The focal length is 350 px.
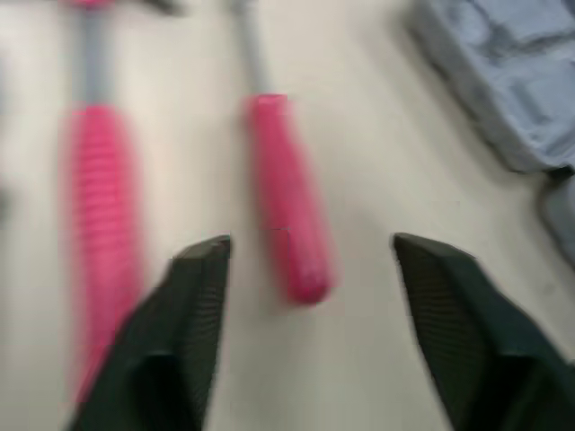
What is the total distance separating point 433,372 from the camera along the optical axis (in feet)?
0.255

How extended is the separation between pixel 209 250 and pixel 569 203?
0.593ft

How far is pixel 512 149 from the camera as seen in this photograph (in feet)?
0.585

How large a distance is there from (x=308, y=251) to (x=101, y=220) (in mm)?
72

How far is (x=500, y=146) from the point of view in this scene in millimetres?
181

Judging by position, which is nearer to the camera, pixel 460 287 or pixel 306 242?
pixel 460 287

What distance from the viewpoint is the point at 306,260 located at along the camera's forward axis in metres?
0.124

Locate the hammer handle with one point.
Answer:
(100, 207)

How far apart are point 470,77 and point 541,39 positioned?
0.072m

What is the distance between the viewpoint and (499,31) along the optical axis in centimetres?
19.8

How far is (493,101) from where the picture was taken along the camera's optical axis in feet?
0.576

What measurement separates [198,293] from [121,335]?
1.5cm

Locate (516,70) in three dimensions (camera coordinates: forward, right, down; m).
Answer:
(0.196, 0.132, -0.086)

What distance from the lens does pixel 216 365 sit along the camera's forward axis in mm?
78

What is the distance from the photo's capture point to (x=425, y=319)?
3.26 inches

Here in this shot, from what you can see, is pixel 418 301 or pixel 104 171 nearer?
pixel 418 301

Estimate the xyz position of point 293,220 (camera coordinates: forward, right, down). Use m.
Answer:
(0.130, 0.004, 0.000)

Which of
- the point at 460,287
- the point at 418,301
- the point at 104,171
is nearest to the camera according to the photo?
the point at 460,287
